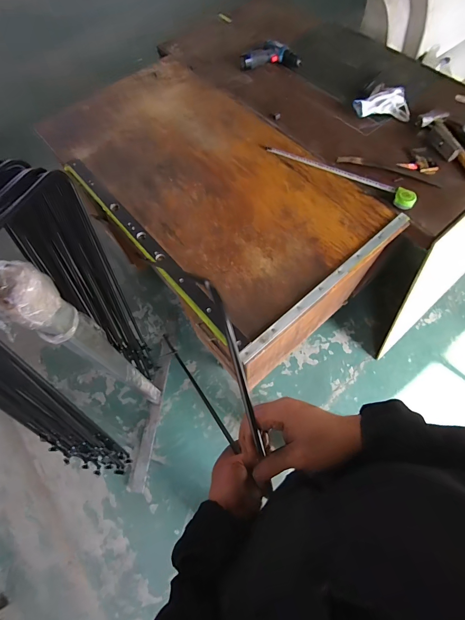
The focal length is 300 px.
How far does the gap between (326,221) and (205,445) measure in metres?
1.061

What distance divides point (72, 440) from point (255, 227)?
0.824m

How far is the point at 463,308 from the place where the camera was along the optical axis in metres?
1.546

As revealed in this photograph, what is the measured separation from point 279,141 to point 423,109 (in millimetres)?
666

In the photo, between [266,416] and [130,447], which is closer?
[266,416]

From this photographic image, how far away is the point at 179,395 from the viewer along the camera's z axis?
144.1 centimetres

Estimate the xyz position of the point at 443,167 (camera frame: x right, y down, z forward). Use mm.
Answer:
(680, -461, 982)

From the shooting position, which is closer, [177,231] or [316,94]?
[177,231]

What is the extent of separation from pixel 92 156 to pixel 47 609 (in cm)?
168.4

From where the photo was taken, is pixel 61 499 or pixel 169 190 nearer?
pixel 169 190

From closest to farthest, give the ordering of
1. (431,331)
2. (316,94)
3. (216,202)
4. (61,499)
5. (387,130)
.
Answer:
(216,202) < (387,130) < (316,94) < (61,499) < (431,331)

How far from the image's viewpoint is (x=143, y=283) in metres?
1.735

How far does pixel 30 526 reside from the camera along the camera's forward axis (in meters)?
1.294

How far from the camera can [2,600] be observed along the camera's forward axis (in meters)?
1.169

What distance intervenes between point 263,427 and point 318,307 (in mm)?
818

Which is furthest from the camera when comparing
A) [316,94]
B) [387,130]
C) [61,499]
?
[61,499]

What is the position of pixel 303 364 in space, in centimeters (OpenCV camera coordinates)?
(34.6, 26.4, 148.3)

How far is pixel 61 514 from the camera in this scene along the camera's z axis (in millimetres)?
1308

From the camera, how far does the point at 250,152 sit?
102.9cm

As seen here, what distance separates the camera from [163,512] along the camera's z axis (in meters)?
1.266

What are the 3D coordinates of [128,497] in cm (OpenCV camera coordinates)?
(-44.4, 79.9, 129.4)

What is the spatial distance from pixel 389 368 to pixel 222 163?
46.45 inches

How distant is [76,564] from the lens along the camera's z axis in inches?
48.18
